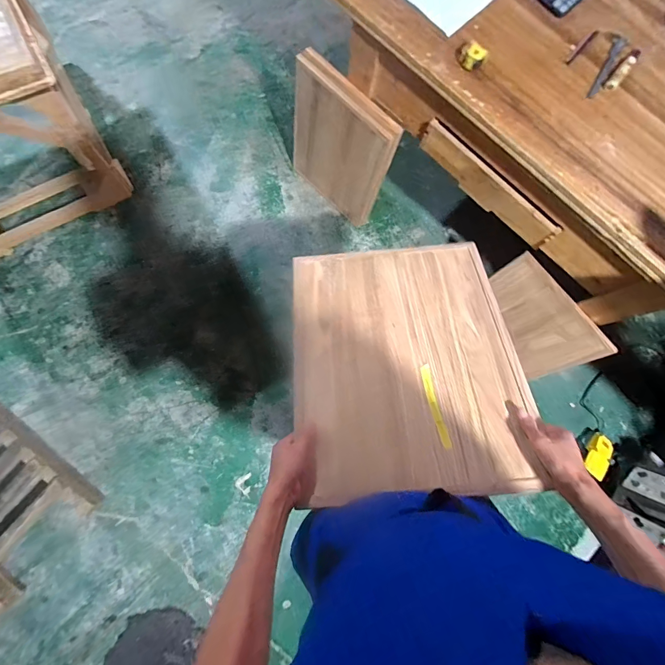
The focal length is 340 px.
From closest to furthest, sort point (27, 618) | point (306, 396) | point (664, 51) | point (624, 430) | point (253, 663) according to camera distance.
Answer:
point (253, 663), point (306, 396), point (664, 51), point (27, 618), point (624, 430)

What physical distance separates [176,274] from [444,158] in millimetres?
1191

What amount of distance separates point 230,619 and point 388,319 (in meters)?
0.547

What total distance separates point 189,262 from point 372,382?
1.237 meters

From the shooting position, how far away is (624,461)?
157.6cm

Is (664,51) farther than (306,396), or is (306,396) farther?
(664,51)

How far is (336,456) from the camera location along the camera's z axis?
587mm

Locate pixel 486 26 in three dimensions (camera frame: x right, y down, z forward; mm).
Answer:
(427, -849, 943)

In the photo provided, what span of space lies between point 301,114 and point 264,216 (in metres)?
0.450

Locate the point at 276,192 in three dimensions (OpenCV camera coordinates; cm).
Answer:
(-27.0, -67.7, 164.1)

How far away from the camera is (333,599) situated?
0.395m

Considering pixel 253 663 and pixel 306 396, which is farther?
pixel 306 396

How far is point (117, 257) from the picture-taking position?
1.553 m

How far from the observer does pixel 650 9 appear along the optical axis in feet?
3.480

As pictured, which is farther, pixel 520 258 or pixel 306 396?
pixel 520 258

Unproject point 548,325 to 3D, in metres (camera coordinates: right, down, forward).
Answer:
(0.790, -0.025, 1.245)

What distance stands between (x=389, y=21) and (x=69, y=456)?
1.835 meters

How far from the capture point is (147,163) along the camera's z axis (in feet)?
5.400

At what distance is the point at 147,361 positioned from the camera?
142.9 cm

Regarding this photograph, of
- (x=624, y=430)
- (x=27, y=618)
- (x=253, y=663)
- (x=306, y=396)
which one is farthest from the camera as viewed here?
(x=624, y=430)

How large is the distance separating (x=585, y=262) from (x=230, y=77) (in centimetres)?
180.3

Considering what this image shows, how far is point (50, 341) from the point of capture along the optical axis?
1426mm

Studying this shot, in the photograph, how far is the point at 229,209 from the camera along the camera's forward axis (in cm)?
161.5
